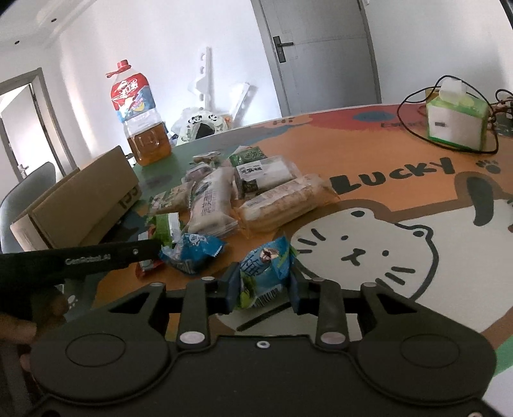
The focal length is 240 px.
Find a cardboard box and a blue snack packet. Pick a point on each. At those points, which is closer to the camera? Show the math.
Cardboard box: at (77, 212), depth: about 24.4 cm
Blue snack packet: at (266, 267), depth: about 12.5 cm
Depths: 12.5 < 24.4
Closer to the camera: blue snack packet
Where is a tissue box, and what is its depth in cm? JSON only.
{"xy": [460, 126], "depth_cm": 23.8}
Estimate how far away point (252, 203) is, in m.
0.222
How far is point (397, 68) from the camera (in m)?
1.187
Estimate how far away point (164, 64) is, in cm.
167.0
